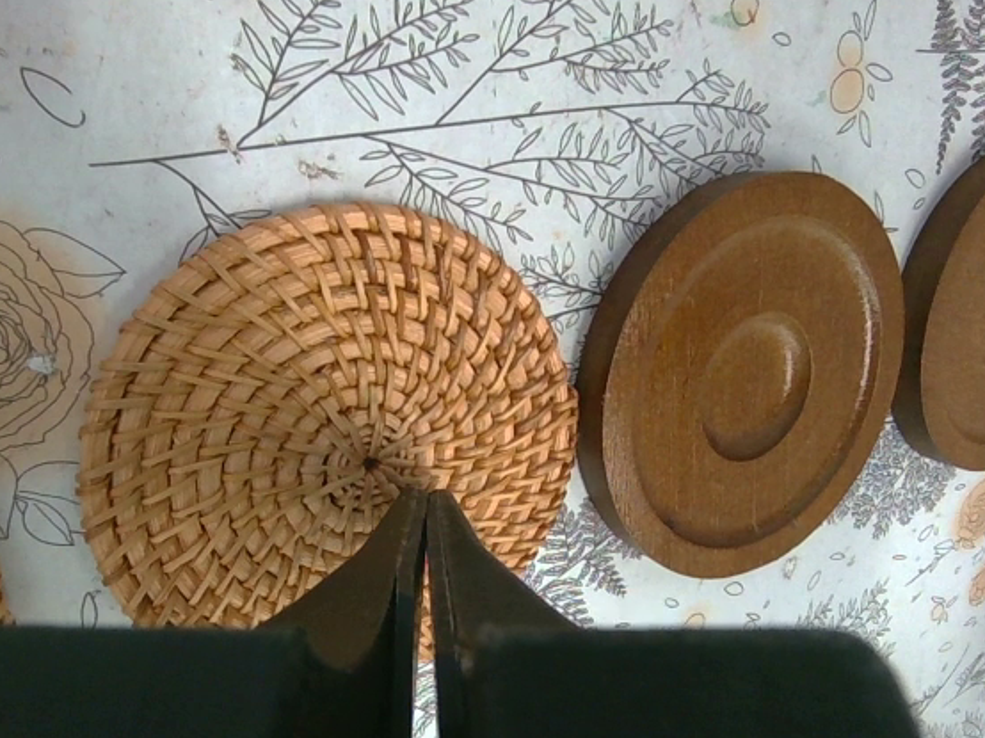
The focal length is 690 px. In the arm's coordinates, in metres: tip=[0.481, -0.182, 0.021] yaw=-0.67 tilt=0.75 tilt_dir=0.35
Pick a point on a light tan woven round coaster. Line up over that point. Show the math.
Light tan woven round coaster: at (342, 354)
Spot straight below the gripper: (420, 497)
Offset right in the image: about -0.016 m
Offset up in the image: about 0.033 m
Image right, in the arm's axes = (cos(yaw), sin(yaw)) = (cos(-0.67), sin(-0.67)) = (0.784, -0.621)
Image up, in the arm's axes = (-sin(yaw), cos(yaw)) = (0.621, 0.784)
Move = offset right * image right + offset up * image up = -0.016 * (0.784, -0.621) + 0.033 * (0.621, 0.784) = (0.008, 0.036) m
Goal = tip + move = (0.481, -0.182) + (0.008, 0.036) = (0.489, -0.146) m
Length of the move = sqrt(0.008^2 + 0.036^2) = 0.037 m
Lined up before the move (within 0.02 m)? 0.037 >= 0.02, so no
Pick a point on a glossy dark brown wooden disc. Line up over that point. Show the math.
Glossy dark brown wooden disc: at (738, 377)
Spot straight below the gripper: (420, 497)
Offset right in the image: about 0.092 m
Offset up in the image: about 0.019 m
Image right, in the arm's axes = (cos(yaw), sin(yaw)) = (cos(-0.67), sin(-0.67)) = (0.784, -0.621)
Image up, in the arm's axes = (-sin(yaw), cos(yaw)) = (0.621, 0.784)
Move = offset right * image right + offset up * image up = 0.092 * (0.784, -0.621) + 0.019 * (0.621, 0.784) = (0.084, -0.042) m
Goal = tip + move = (0.481, -0.182) + (0.084, -0.042) = (0.565, -0.224) m
Length of the move = sqrt(0.084^2 + (-0.042)^2) = 0.094 m
Lined up before the move (within 0.02 m)? 0.094 >= 0.02, so no
